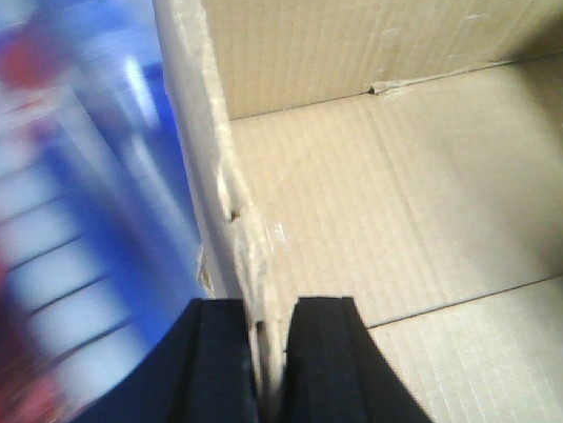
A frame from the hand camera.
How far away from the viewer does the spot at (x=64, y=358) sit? It's 12 in away.
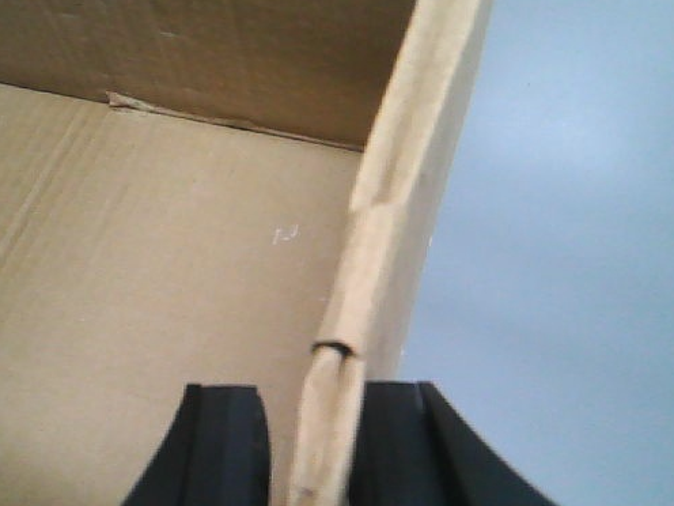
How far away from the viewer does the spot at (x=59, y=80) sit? It's 14 in away.
